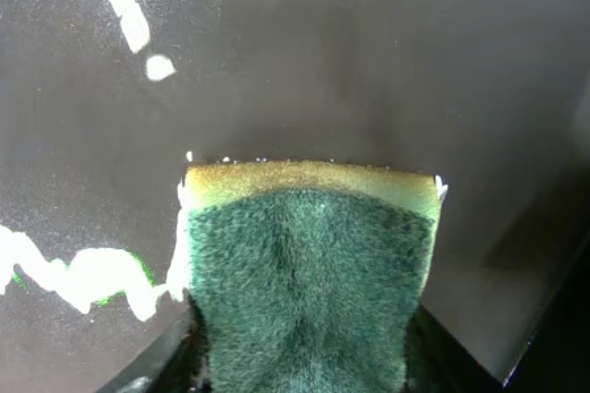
**Question:** What's the depth of the green sponge located at <305, 232> in this frame (centimetres)?
**Answer:** Around 8 cm

**Question:** Self-check: in my camera frame, up or down to aim at the green sponge located at <305, 232>?
**Answer:** Up

